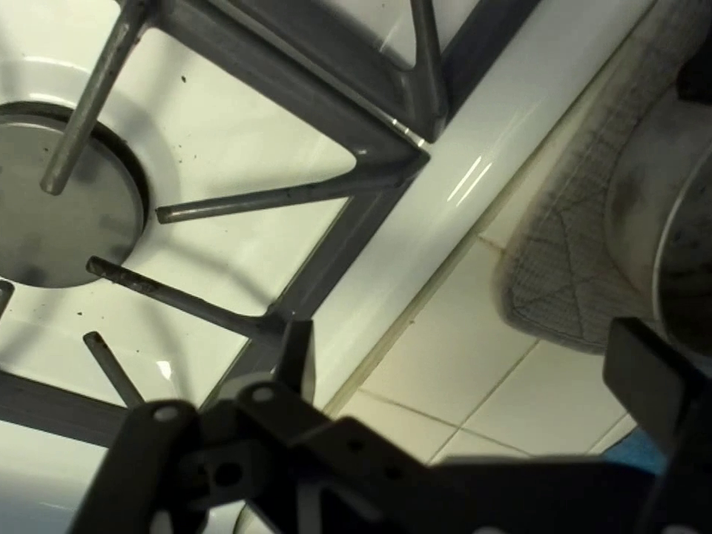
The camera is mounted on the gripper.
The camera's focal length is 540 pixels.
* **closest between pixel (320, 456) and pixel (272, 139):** pixel (320, 456)
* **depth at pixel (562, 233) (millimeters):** 275
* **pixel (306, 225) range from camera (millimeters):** 284
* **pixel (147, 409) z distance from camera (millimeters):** 108
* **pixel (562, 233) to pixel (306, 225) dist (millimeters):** 131
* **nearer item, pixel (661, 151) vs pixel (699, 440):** pixel (699, 440)
